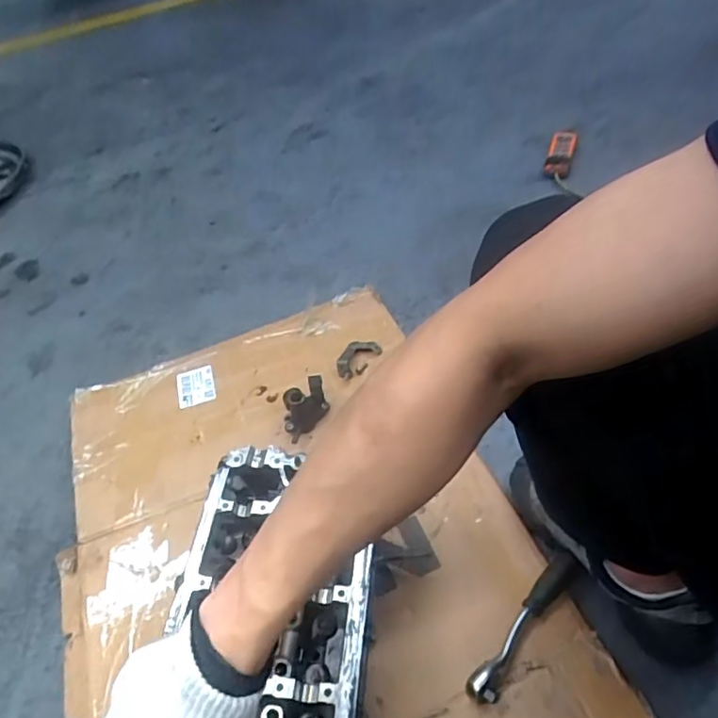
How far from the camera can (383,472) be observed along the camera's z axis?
32.1cm

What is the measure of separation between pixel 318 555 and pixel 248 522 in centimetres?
36.1

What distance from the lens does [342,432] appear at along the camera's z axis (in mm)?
334

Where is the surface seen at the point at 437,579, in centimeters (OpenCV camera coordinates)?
(9.7, 27.2, 70.2)

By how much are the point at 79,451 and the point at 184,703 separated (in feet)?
2.12

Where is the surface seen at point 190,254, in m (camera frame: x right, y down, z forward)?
(-0.393, -0.243, 1.331)

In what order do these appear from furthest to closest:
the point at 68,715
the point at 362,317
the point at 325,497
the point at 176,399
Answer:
the point at 362,317 > the point at 176,399 > the point at 68,715 > the point at 325,497

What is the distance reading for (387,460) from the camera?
0.32 meters

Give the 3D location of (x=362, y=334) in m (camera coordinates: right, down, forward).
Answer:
(0.006, -0.044, 1.012)

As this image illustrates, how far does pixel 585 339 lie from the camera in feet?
0.92

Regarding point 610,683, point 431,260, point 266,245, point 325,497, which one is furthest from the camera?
point 266,245

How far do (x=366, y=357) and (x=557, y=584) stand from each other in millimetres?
452

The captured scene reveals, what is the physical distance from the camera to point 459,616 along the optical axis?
2.209 ft

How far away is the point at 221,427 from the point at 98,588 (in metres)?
0.28

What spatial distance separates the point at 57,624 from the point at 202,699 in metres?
0.54

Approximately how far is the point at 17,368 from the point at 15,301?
219 millimetres

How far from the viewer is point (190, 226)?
141.6cm

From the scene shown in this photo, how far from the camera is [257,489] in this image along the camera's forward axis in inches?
27.51

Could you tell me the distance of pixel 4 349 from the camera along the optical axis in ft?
3.77

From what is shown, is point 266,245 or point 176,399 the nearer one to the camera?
point 176,399

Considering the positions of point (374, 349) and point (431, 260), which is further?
point (431, 260)

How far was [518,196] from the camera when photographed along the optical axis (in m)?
1.49
